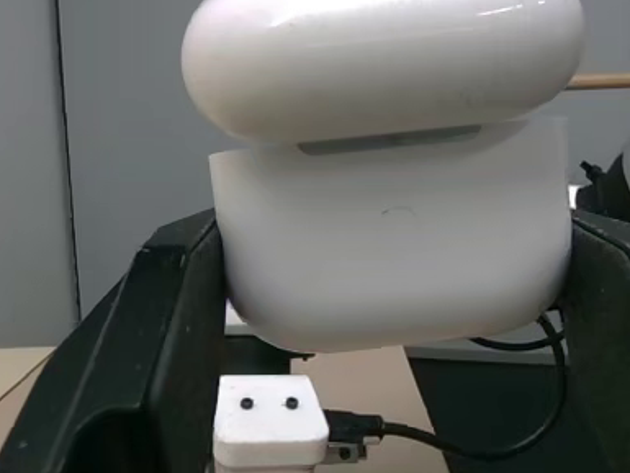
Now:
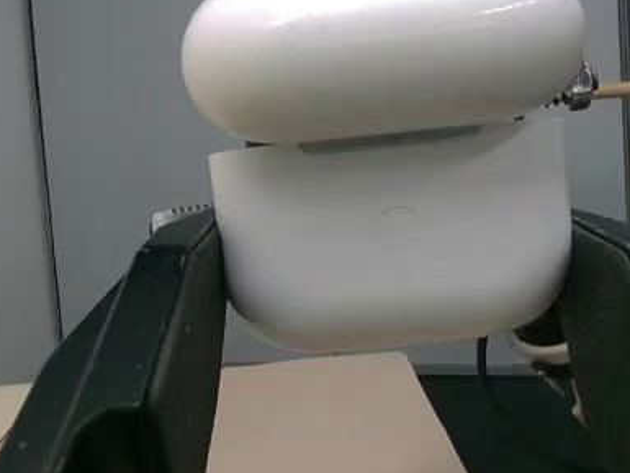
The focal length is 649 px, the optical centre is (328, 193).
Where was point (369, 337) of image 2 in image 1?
on the gripper
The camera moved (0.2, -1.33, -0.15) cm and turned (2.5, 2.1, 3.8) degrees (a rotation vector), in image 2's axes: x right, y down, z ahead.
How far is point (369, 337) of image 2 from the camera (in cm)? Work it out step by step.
In image 1: it moves with the camera, so can't triangulate
Depth: about 9.1 cm
